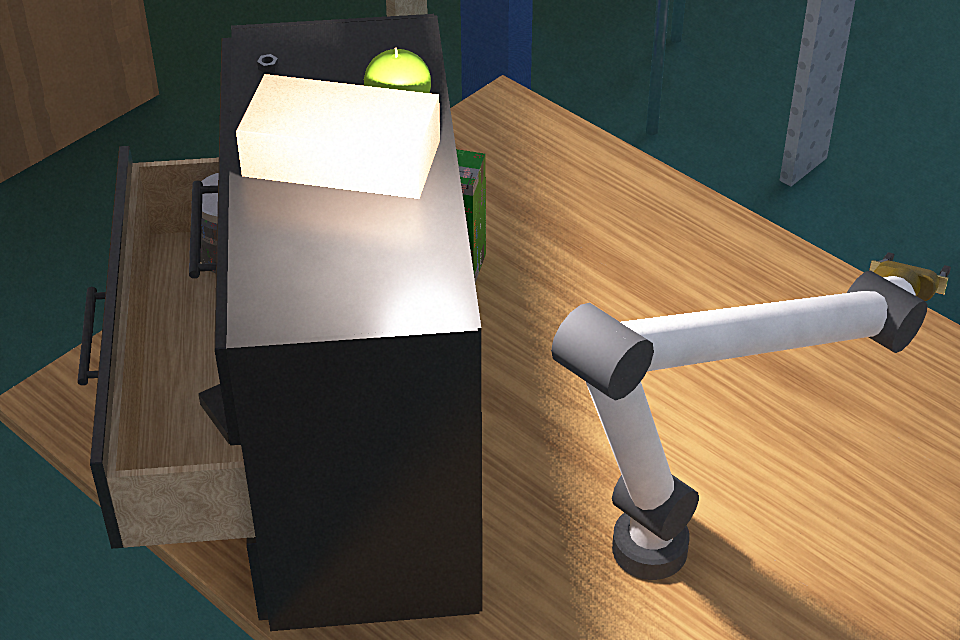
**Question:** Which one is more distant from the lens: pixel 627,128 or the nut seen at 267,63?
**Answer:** The farther one is pixel 627,128.

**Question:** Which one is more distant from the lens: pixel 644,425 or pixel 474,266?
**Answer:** The farther one is pixel 474,266.

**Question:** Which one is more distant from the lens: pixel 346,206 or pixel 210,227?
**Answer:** The farther one is pixel 210,227.

